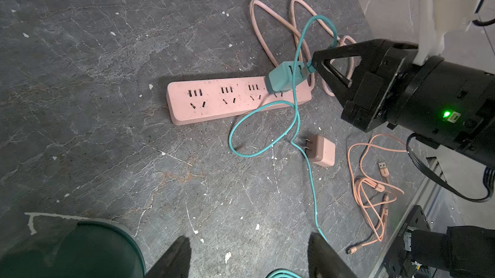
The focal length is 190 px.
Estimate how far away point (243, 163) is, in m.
0.273
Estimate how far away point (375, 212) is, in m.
0.371
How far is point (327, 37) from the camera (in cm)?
44.1
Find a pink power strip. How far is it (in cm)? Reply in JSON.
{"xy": [200, 101], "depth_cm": 23.0}
